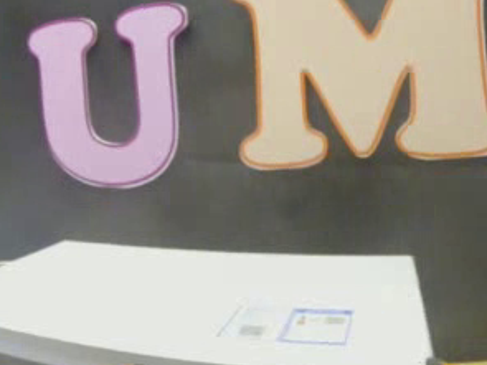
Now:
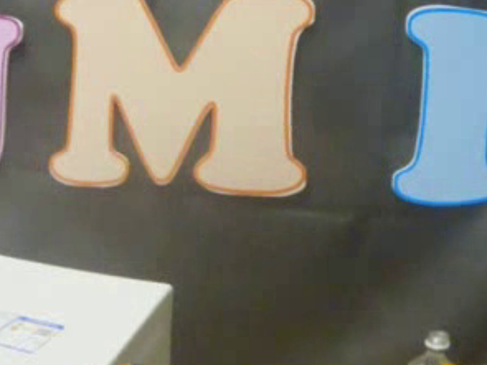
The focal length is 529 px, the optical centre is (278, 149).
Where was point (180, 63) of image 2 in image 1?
[370, 30]
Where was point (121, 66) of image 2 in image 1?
[307, 40]
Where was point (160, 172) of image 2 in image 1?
[362, 144]
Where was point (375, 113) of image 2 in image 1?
out of view
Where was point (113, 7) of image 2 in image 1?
out of view
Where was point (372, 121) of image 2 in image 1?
out of view
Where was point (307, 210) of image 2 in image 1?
out of view
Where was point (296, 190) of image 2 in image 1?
out of view
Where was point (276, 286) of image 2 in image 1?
out of view
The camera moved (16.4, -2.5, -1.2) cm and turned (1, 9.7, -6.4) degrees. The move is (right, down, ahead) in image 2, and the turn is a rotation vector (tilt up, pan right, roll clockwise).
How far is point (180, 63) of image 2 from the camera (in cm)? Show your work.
Match in image 1: (370, 30)
Lens distortion: too large to triangulate
Depth ≈ 74.1 cm
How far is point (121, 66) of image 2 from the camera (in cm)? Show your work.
Match in image 1: (307, 40)
Lens distortion: too large to triangulate
Depth ≈ 74.7 cm
